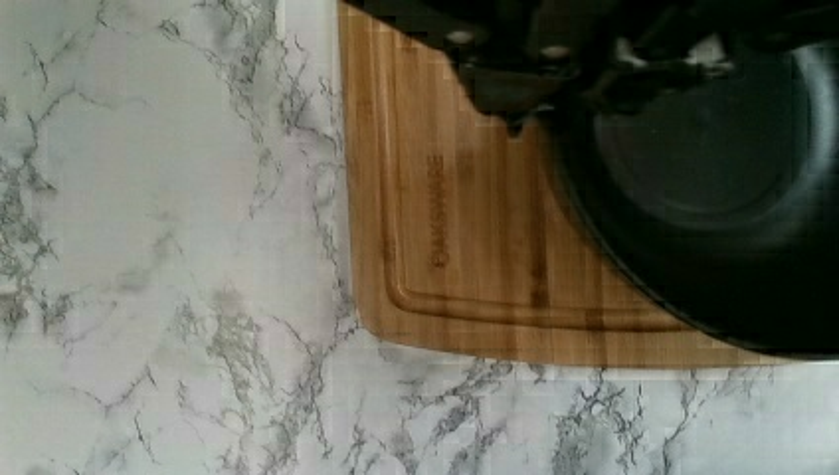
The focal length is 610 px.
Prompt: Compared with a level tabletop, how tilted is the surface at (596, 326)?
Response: 2°

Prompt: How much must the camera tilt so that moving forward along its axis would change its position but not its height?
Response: 80°

